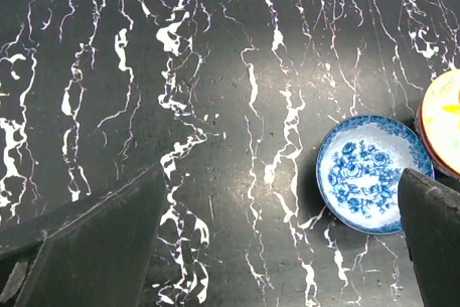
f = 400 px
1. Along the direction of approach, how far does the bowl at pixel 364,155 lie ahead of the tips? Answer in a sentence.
Projected onto the approach axis, the distance from the fingertips to the bowl at pixel 364,155 comes to 6.5 inches.
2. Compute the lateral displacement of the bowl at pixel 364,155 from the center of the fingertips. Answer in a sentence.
Relative to the jaws, the side-to-side position of the bowl at pixel 364,155 is 3.4 inches right.
